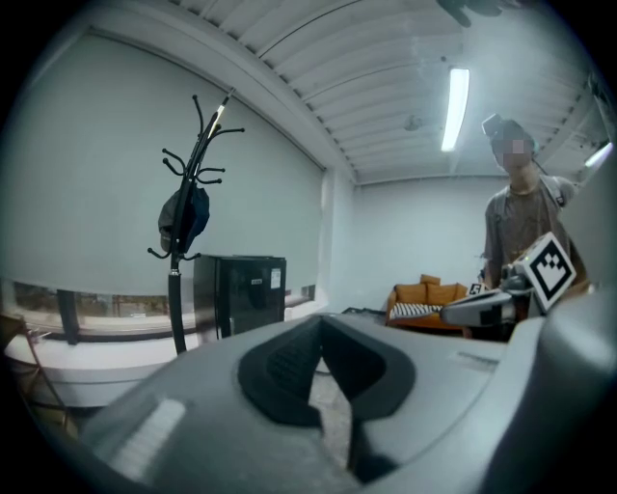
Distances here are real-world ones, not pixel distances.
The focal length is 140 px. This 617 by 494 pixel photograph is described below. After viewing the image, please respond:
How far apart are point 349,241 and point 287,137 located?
189.9 cm

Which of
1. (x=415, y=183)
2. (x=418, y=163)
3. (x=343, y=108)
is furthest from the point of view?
(x=415, y=183)

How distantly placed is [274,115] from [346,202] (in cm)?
173.4

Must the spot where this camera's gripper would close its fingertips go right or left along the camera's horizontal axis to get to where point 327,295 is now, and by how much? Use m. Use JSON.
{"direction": "right", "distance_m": 0.172}

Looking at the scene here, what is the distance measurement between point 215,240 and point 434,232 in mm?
3011

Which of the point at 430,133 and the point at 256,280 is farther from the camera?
the point at 430,133

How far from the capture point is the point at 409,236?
2.307 metres

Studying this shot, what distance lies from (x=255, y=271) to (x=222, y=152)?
40.21 inches

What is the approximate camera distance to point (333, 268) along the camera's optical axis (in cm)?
204.3

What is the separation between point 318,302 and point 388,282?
1.346 m

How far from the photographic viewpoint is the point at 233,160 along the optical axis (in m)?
1.030

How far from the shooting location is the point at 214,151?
0.887m

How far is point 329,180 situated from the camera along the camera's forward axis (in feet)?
7.119

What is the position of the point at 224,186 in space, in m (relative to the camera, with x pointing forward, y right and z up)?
(0.989, -0.703, 0.440)

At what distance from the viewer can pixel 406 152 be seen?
190.5cm

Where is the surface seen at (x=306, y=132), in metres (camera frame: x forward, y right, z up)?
(1.550, -0.103, 1.369)

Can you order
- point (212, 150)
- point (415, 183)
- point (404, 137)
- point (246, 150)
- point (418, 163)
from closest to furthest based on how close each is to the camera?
point (212, 150), point (246, 150), point (404, 137), point (418, 163), point (415, 183)

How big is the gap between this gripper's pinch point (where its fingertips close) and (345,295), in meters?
2.562

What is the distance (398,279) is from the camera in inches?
91.28

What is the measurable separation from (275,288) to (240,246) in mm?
601

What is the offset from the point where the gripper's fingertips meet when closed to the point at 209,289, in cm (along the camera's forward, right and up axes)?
(41.8, -45.5, -14.7)

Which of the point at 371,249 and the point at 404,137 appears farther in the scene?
the point at 371,249

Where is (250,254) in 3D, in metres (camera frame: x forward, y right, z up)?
(1.201, -0.557, -0.097)

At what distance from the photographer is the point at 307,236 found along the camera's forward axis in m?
1.877

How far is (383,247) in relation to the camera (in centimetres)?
252.2

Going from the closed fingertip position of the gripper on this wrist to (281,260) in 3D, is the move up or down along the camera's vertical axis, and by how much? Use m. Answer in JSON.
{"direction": "down", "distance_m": 0.044}

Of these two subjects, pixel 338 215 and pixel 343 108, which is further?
pixel 338 215
